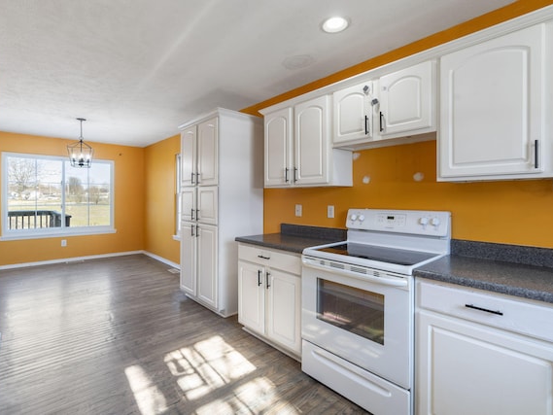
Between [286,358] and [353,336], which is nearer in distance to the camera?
[353,336]

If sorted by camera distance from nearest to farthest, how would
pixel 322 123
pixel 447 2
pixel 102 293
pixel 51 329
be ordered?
pixel 447 2 → pixel 322 123 → pixel 51 329 → pixel 102 293

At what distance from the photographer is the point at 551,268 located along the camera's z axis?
1654 millimetres

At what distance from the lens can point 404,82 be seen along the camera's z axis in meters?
1.98

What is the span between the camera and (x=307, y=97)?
2592mm

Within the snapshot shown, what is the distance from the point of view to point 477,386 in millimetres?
1447

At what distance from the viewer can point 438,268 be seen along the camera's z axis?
1643 mm

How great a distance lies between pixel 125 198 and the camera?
6603 mm

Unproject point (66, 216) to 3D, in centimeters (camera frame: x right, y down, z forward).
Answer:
(-431, 18, 591)

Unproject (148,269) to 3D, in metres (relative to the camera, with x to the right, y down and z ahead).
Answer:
(-2.37, 1.15, 5.35)

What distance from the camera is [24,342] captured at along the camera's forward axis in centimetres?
268

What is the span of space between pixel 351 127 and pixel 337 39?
672 mm

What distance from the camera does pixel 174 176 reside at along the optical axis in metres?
5.58

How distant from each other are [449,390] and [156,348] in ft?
7.46

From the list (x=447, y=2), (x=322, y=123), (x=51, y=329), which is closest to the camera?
(x=447, y=2)

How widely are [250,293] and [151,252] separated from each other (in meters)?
4.51

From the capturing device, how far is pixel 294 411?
187 cm

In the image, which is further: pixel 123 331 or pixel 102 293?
pixel 102 293

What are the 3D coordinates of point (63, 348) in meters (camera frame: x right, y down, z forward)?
(-1.92, 1.27, 2.59)

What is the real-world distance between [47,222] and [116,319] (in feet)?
12.7

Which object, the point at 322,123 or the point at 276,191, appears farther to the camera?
the point at 276,191

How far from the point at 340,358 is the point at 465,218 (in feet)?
4.16

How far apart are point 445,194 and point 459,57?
0.87 m
